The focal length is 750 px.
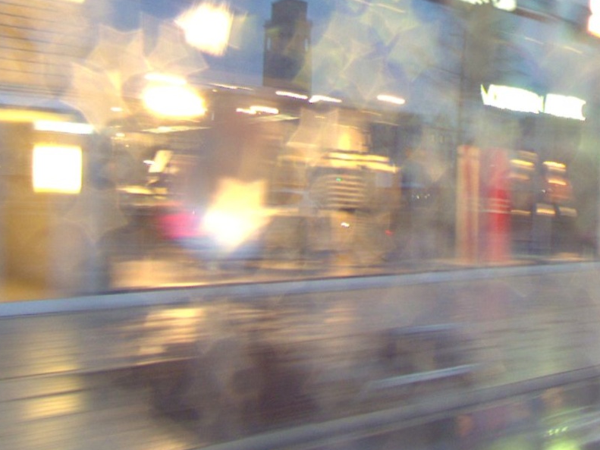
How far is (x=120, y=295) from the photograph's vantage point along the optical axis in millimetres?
8997

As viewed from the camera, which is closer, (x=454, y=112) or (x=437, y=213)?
(x=454, y=112)

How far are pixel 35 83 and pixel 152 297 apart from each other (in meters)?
2.71

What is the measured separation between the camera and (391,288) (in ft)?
35.7

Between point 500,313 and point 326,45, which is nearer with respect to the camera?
point 500,313

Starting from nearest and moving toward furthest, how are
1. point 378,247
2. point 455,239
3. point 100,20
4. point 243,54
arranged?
point 100,20, point 243,54, point 378,247, point 455,239

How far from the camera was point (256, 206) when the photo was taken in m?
22.2

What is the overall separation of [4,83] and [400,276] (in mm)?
6134

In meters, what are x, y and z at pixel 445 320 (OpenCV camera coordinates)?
(1.69, 1.06, 8.62)

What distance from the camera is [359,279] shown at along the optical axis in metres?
11.0

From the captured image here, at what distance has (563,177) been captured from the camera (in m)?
14.6

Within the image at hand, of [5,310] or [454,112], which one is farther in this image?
[454,112]

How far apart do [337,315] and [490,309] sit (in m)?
2.13

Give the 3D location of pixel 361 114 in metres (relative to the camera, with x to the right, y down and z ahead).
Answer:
(3.08, -5.18, 36.51)

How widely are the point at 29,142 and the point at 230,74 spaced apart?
8.49ft

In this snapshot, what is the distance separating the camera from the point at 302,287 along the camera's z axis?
10.5 m

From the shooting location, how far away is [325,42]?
1050 cm

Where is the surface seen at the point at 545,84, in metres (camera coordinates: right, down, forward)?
(4.48, -2.46, 13.37)

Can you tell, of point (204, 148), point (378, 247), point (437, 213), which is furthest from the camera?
point (204, 148)

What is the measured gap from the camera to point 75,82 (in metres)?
8.63

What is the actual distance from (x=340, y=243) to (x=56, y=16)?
34.8ft

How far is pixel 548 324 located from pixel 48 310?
565cm

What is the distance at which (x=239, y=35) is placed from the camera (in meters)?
9.64
